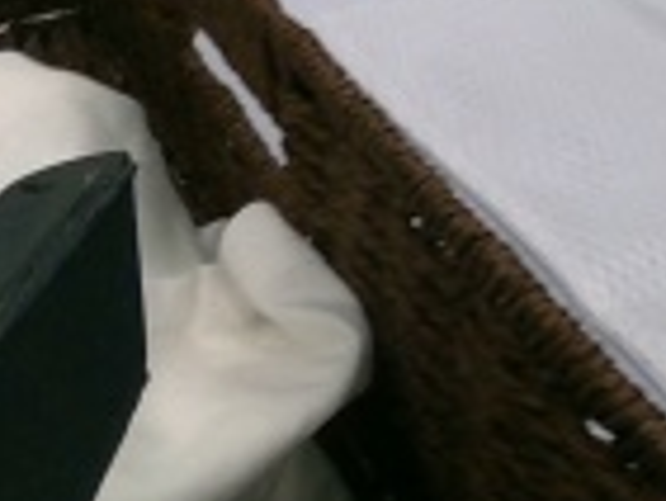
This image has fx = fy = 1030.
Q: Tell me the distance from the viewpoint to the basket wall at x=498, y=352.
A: 17.7 cm.
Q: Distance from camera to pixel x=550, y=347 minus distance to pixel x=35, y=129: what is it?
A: -10.0 cm.
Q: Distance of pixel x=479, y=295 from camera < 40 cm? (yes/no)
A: Yes.
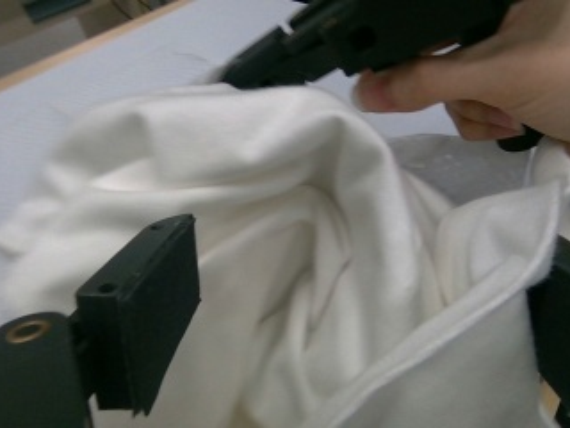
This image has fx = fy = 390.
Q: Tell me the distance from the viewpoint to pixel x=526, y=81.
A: 13.1 cm.
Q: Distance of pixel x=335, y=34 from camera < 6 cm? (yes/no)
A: No.
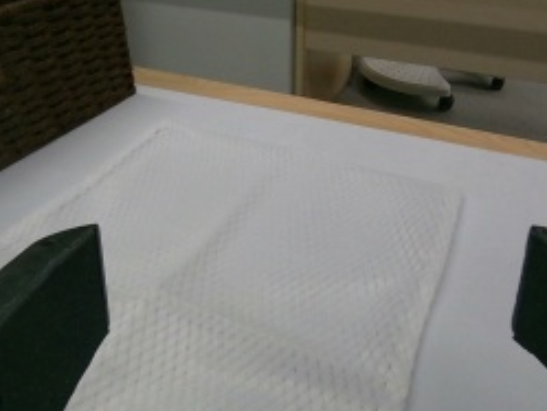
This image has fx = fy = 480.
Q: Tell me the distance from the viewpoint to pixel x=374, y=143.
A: 42.2 cm.
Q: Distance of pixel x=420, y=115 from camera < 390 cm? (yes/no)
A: Yes.
